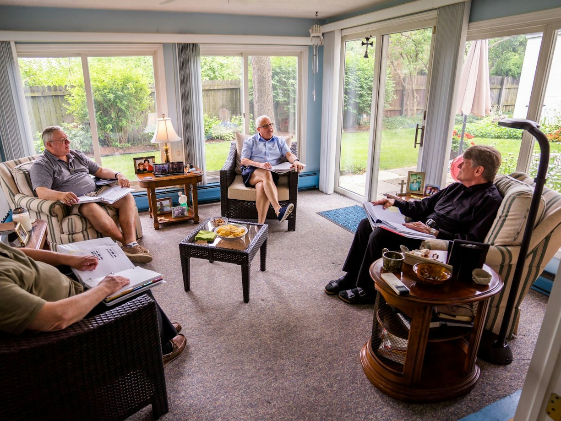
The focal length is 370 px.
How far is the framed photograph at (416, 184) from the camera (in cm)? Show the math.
Edge pixels: (417, 171), (414, 194)
Physical span across the line of sight ≈ 19.4 cm
Span in the image = √((417 - 414)² + (194 - 171)²) = 23 px
Distance = focal length · physical span / span in the image = 370 · 19.4 / 23 = 312.1 cm
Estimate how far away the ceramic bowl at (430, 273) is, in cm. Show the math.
Edge pixels: (413, 271), (451, 271)
Physical span across the line of sight ≈ 17.5 cm
Span in the image = 451 - 413 = 38 px
Distance = focal length · physical span / span in the image = 370 · 17.5 / 38 = 170.4 cm
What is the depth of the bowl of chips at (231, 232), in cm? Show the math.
Edge pixels: (214, 231), (246, 231)
Physical span across the line of sight ≈ 23.3 cm
Span in the image = 246 - 214 = 32 px
Distance = focal length · physical span / span in the image = 370 · 23.3 / 32 = 269.4 cm
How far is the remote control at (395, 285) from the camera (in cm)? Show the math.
Edge pixels: (383, 272), (406, 294)
Physical span across the line of sight ≈ 14.1 cm
Span in the image = √((406 - 383)² + (294 - 272)²) = 32 px
Distance = focal length · physical span / span in the image = 370 · 14.1 / 32 = 163.0 cm
